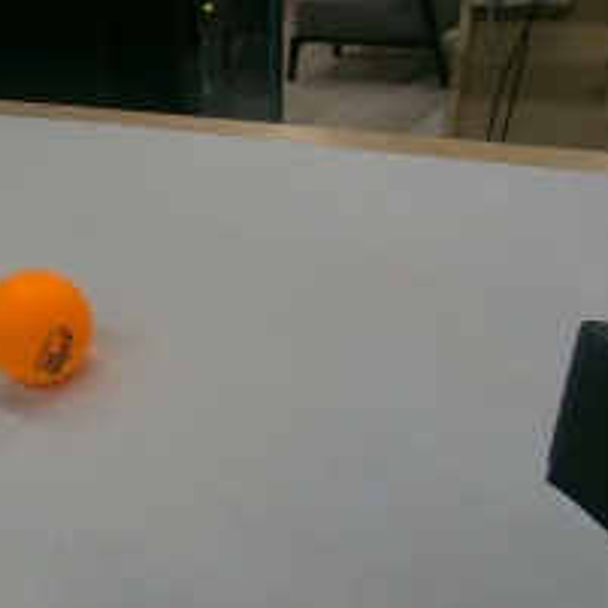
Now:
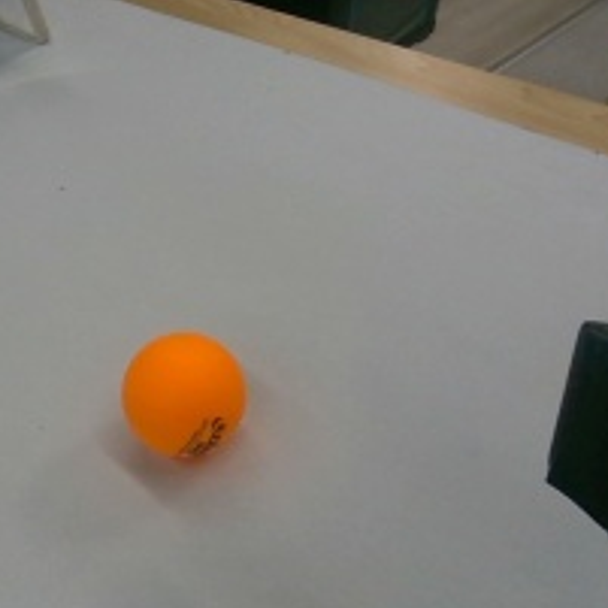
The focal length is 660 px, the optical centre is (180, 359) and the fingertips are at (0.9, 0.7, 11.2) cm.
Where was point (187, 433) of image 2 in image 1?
[37, 343]
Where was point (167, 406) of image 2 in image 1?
[17, 324]
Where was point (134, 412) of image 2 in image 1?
out of view
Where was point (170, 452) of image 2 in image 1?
[27, 371]
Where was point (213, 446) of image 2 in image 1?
[65, 360]
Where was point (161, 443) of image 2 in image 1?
[17, 364]
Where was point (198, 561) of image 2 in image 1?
[63, 456]
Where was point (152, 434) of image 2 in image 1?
[7, 357]
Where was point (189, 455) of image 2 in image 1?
[44, 373]
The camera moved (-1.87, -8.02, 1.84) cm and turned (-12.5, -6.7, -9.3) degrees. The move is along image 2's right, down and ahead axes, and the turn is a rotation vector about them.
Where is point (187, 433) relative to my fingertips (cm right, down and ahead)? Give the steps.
Same point in image 1: (37, 343)
Lens distortion: small
Without the rotation = (37, 343) rotated by (12.5, 6.7, 9.3) degrees = (129, 181)
Shift in y = 181 - 433 = -252 px
Pixels from centre = 181 - 359 = -178 px
Depth = (focal length * move down - pixels from centre * move ahead) / shift = (660 * (-8.02) - (-178) * 1.84) / (-252) = (-5293.2 - (-327.52)) / (-252) = -4965.68 / (-252) = 19.7 cm
Right of the camera = (x - centre x) * depth / focal length = (187 - 180) * 19.7 / 660 = 0.2 cm
Down from the camera = (y - centre y) * depth / focal length = (433 - 359) * 19.7 / 660 = 2.2 cm
From the fingertips = (right, down, depth) - fingertips = (0.2, 2.2, 19.7) - (0.9, 0.7, 11.2) = (-0.7, 1.5, 8.5) cm
Between the fingers? no
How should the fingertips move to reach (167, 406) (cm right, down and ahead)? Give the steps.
Same point in image 1: (17, 324)
Lens distortion: small
Without the rotation = (17, 324) rotated by (12.5, 6.7, 9.3) degrees = (112, 158)
Shift in y = 158 - 406 = -248 px
Pixels from centre = 158 - 359 = -201 px
Depth = (focal length * move down - pixels from centre * move ahead) / shift = (660 * (-8.02) - (-201) * 1.84) / (-248) = (-5293.2 - (-369.84)) / (-248) = -4923.36 / (-248) = 19.9 cm
Right of the camera = (x - centre x) * depth / focal length = (167 - 180) * 19.9 / 660 = -0.4 cm
Down from the camera = (y - centre y) * depth / focal length = (406 - 359) * 19.9 / 660 = 1.4 cm
From the fingertips = (right, down, depth) - fingertips = (-0.4, 1.4, 19.9) - (0.9, 0.7, 11.2) = (-1.3, 0.7, 8.7) cm
Between the fingers? no
